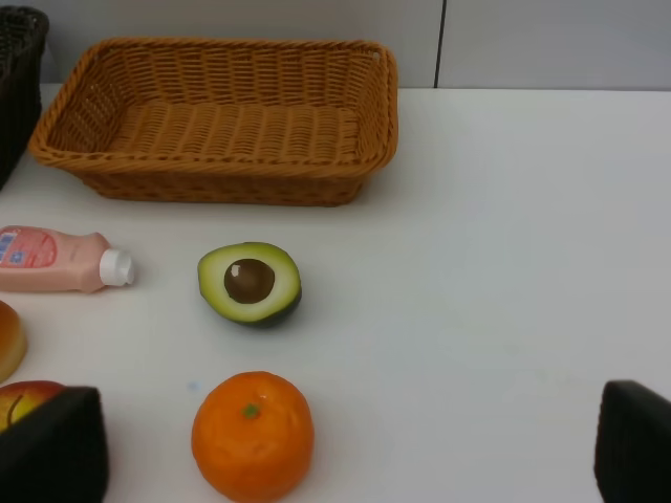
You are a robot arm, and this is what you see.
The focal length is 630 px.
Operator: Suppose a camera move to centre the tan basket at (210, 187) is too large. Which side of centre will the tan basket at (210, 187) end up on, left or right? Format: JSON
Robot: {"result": "right"}
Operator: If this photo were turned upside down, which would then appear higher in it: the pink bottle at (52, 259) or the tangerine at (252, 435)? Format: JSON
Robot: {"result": "the tangerine"}
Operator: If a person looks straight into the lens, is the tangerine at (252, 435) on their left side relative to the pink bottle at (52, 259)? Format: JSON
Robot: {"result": "yes"}
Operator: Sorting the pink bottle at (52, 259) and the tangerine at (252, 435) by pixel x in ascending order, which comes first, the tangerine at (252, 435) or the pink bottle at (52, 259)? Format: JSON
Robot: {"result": "the pink bottle"}
